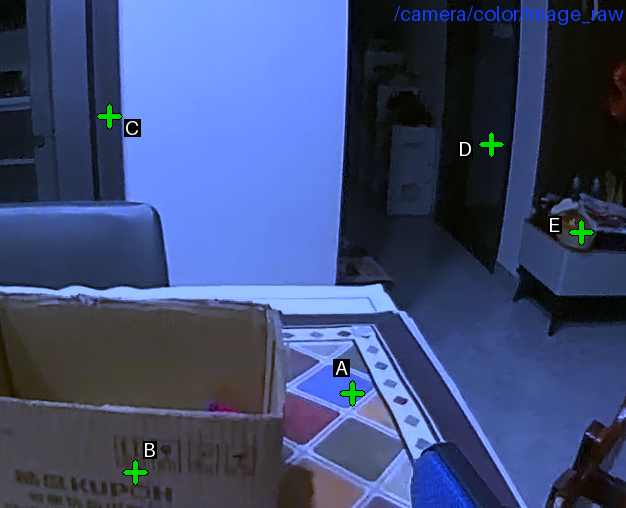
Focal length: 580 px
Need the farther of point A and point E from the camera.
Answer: point E
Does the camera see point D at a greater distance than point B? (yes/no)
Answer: Yes.
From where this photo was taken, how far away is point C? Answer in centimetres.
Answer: 143
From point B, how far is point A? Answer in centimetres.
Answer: 32
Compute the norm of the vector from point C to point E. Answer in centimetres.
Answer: 182
